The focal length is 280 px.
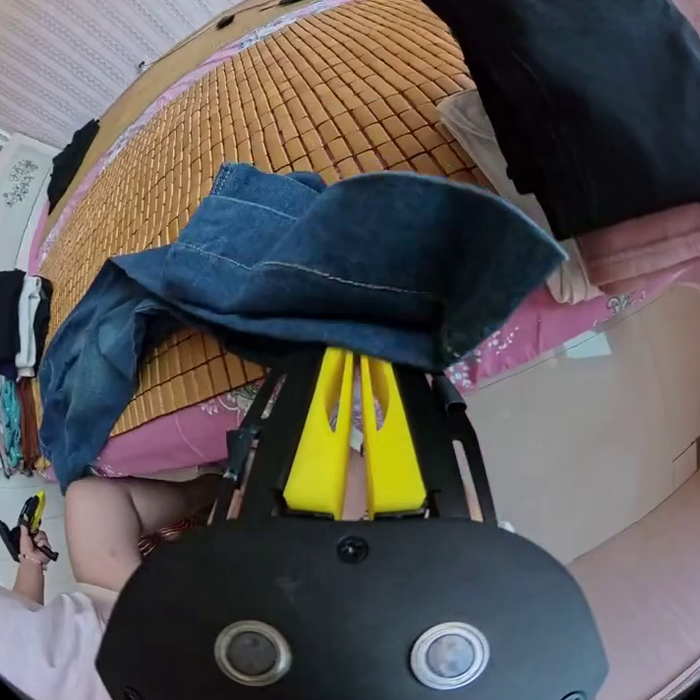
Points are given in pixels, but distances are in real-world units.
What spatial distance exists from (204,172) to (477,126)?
12.75 inches

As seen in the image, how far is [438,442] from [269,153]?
32.2 cm

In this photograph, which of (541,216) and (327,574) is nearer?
(327,574)

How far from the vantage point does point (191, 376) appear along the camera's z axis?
25.0 centimetres

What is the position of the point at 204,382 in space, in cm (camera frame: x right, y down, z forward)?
(-14.0, 3.3, 24.6)

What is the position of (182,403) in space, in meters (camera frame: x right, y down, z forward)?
(-0.172, 0.057, 0.253)

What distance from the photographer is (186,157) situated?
0.312 m

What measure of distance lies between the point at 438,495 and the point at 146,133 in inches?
31.41

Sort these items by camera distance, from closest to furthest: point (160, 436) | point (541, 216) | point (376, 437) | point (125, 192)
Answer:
point (376, 437) → point (541, 216) → point (160, 436) → point (125, 192)

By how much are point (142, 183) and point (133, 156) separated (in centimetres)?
17.6

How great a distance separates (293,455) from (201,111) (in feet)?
1.890

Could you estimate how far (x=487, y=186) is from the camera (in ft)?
0.589

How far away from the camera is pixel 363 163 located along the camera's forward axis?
0.214 meters

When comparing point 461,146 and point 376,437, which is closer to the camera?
point 376,437

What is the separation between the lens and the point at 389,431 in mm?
76

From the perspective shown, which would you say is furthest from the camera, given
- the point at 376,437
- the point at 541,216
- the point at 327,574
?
the point at 541,216

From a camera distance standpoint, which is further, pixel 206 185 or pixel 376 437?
pixel 206 185

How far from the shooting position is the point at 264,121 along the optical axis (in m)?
0.267

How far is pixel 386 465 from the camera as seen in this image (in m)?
0.067

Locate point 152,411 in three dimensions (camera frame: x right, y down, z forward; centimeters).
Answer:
(-22.4, 7.2, 26.5)

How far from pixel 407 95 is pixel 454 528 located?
0.342m

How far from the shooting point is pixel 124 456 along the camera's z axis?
0.973 feet

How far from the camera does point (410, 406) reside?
0.269 feet
